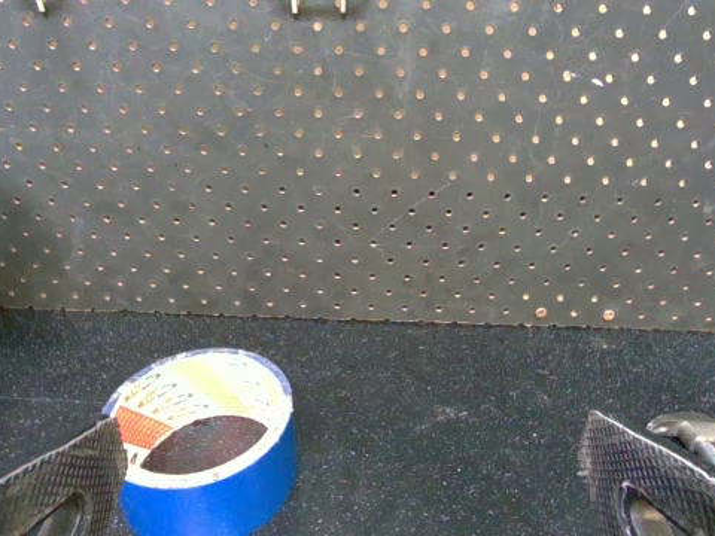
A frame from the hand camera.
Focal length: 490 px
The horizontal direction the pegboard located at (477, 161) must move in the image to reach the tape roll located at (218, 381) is left.
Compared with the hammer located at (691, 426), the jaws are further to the left in the image.
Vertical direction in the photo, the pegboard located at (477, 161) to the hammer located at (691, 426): down.
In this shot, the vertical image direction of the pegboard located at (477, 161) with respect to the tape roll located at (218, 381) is up.
